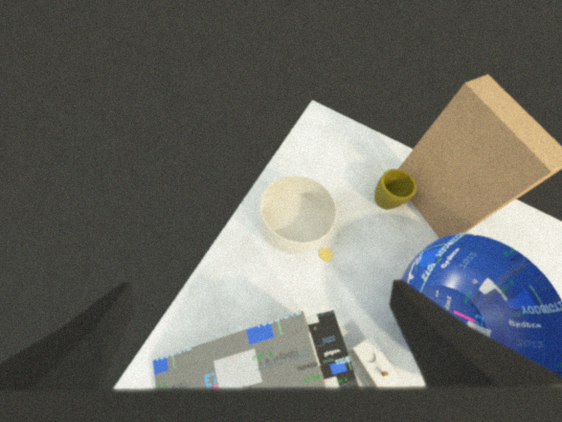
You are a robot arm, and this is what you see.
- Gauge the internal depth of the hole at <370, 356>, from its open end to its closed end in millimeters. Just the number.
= 4
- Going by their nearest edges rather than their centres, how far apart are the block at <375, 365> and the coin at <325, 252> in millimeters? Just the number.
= 127
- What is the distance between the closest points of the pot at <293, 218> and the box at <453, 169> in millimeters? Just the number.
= 158
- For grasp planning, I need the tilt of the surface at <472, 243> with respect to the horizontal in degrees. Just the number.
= 83
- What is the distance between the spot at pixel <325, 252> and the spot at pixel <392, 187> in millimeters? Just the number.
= 179
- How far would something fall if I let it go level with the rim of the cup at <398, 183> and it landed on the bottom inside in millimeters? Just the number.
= 46
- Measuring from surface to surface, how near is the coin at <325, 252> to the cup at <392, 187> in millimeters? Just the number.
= 122
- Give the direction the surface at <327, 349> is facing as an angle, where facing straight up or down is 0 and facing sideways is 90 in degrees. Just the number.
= 0
